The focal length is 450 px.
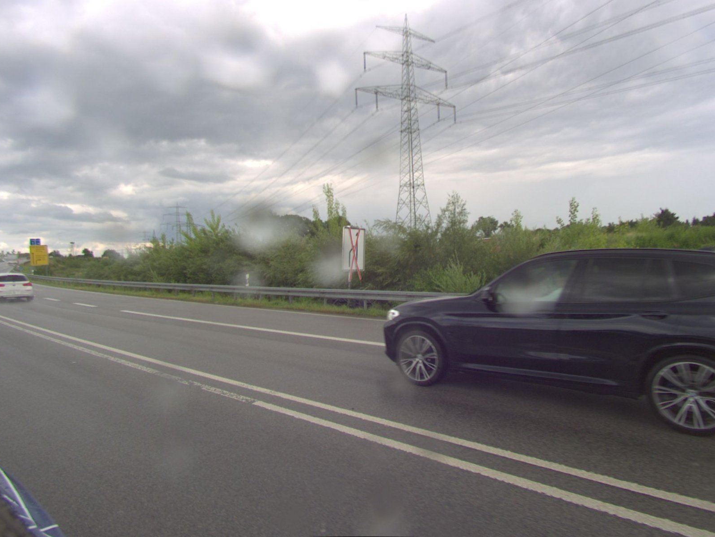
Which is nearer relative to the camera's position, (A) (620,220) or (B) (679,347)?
(B) (679,347)

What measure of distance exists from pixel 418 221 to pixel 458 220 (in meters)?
1.61

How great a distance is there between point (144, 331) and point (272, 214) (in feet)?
67.2

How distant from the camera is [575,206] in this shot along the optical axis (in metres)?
17.9

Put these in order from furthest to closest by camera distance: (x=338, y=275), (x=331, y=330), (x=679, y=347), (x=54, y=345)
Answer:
1. (x=338, y=275)
2. (x=331, y=330)
3. (x=54, y=345)
4. (x=679, y=347)

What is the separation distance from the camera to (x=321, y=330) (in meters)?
11.3

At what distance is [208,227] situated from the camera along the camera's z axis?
35328 millimetres

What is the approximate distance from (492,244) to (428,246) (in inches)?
94.2

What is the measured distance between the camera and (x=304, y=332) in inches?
432

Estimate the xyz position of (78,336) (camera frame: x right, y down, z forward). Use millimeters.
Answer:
(-6615, 1574, 10731)

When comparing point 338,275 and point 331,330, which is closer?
point 331,330

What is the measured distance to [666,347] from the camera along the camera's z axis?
392cm

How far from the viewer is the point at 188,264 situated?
29605 millimetres

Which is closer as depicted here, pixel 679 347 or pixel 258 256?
pixel 679 347

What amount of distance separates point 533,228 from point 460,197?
119 inches

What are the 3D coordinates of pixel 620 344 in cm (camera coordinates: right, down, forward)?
(251, 71, 421)

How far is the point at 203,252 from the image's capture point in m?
30.9

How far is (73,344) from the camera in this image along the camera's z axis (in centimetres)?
950

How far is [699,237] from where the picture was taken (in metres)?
32.9

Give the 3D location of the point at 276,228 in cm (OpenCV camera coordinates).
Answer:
(-493, -239, 2726)

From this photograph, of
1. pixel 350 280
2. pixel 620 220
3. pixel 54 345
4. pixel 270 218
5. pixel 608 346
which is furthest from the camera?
pixel 270 218

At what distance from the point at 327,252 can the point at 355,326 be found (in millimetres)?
10514

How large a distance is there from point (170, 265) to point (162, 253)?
3328 millimetres
